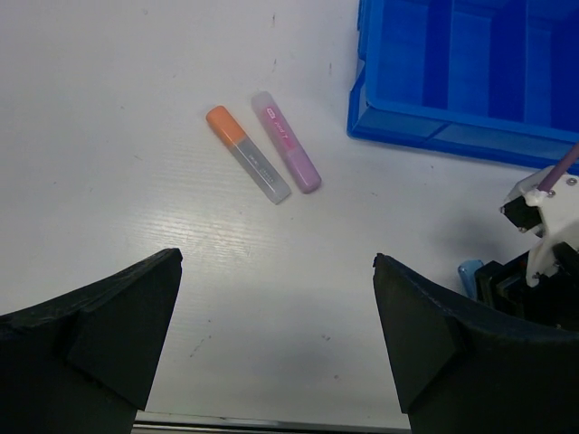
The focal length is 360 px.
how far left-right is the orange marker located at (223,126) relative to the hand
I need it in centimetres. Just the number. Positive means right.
-6.3
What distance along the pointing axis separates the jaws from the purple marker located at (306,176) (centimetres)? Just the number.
18.6
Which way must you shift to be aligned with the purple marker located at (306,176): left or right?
right
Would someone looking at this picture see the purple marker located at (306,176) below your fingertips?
no
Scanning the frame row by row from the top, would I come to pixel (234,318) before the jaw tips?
no
